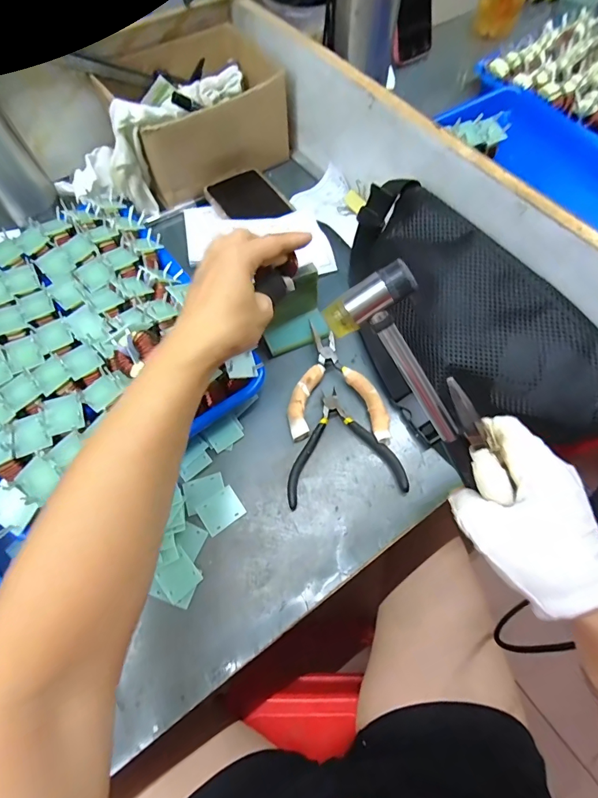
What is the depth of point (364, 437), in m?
0.350
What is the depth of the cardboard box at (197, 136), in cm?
49.6
